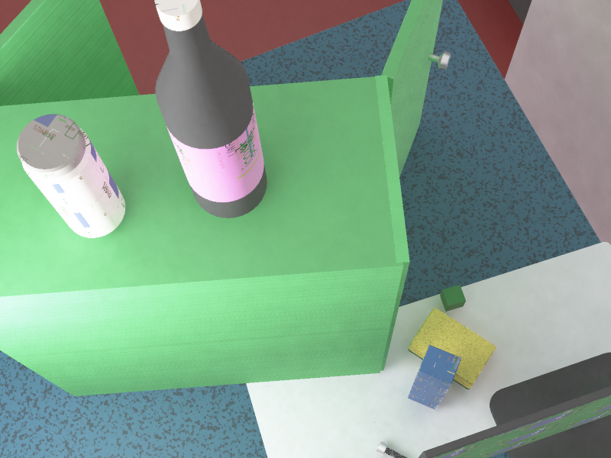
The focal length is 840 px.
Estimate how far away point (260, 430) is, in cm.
124.4
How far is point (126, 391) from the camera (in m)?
1.270
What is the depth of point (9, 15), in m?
2.432
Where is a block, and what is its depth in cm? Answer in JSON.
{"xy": [452, 298], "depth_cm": 127.5}
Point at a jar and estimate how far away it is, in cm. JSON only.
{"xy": [71, 175], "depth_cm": 70.9}
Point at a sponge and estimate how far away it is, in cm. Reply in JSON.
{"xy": [455, 343], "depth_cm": 124.2}
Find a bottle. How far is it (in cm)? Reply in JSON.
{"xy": [209, 114], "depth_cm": 65.3}
